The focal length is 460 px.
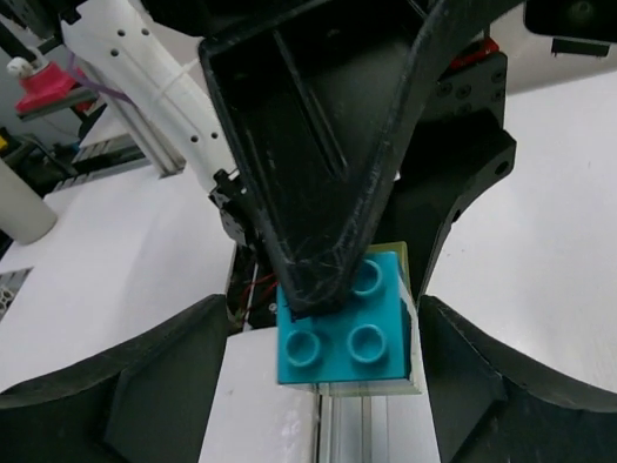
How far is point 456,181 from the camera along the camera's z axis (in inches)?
7.41

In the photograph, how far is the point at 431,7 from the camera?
0.410 feet

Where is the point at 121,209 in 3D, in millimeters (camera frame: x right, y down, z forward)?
(-314, -36, 801)

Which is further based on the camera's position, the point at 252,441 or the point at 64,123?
the point at 64,123

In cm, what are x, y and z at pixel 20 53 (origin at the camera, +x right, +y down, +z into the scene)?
(-76.3, -47.2, 128.2)

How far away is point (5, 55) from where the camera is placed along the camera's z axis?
2.330m

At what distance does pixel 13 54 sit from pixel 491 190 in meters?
1.309

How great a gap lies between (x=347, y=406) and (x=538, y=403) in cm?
37.9

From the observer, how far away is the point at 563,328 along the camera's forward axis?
0.387 metres

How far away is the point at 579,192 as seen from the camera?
48.3 cm

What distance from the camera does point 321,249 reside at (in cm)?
11.1

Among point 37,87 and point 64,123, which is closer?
point 37,87

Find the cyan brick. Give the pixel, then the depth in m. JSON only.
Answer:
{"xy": [344, 326], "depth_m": 0.111}

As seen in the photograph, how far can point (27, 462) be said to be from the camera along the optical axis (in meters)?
0.058

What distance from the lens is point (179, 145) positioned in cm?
46.1

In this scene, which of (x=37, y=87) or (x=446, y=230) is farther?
(x=37, y=87)

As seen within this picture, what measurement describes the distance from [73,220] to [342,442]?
655 millimetres
